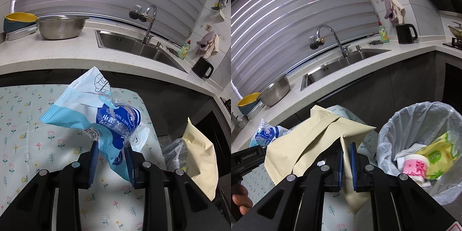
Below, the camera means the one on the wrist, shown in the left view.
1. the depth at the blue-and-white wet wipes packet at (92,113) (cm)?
Maybe 8.7 cm.
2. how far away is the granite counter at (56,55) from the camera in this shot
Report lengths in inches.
Maybe 11.1 in.
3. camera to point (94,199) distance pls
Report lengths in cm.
Close to 15.9 cm.
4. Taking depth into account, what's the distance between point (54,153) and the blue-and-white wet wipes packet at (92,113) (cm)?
Somewhere around 16.5 cm.
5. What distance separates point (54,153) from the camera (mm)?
About 189 mm.
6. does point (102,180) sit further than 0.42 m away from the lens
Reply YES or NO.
NO
